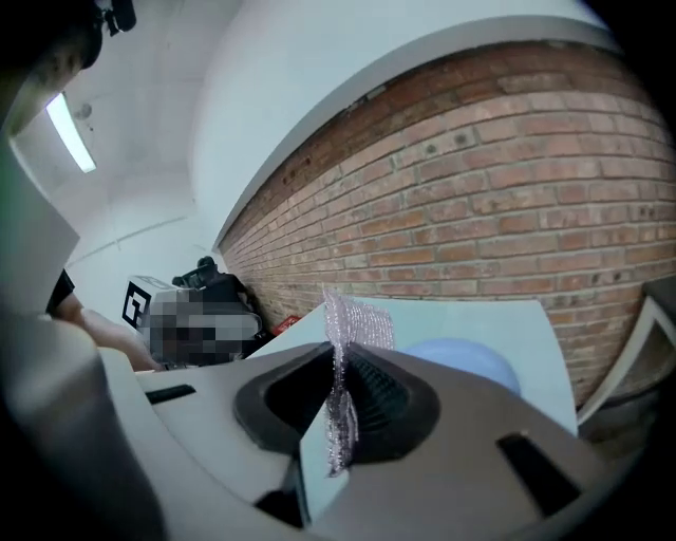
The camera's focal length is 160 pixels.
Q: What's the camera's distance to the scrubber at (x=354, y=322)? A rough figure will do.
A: about 118 millimeters
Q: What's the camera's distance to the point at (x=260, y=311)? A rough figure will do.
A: about 1797 millimeters
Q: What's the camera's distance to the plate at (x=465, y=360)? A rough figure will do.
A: about 239 millimeters
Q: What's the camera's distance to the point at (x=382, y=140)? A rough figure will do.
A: about 398 millimeters
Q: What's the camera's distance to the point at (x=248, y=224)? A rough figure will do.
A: about 1162 millimeters
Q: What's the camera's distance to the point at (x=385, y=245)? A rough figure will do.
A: about 533 millimeters
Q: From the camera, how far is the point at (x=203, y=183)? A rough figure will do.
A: about 1330 millimeters
